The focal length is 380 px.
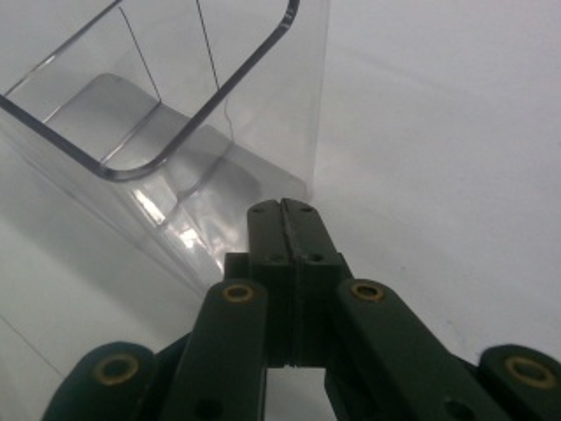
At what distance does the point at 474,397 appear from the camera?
5.0cm

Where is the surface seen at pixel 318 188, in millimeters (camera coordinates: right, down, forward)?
(14, -9, 152)

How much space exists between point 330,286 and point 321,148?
0.305 ft

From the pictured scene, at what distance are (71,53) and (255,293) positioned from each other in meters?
0.193

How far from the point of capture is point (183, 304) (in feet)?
0.434

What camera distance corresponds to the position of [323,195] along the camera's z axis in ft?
0.494

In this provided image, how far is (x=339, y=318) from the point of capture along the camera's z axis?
70 mm

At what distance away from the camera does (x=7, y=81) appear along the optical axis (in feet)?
0.615

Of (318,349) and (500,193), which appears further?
(500,193)

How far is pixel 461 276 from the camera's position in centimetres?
13.5

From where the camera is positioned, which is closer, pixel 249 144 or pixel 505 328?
pixel 505 328

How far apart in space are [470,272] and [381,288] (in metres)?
0.076

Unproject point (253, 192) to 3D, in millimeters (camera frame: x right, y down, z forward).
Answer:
(-11, -7, 149)

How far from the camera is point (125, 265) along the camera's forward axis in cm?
14.0

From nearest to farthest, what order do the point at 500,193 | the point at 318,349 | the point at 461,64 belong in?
1. the point at 318,349
2. the point at 500,193
3. the point at 461,64

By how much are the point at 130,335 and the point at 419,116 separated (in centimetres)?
14.3

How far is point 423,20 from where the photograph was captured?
0.193 meters

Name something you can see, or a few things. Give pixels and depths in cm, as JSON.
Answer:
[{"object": "organizer", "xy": [163, 114], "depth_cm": 17.2}]
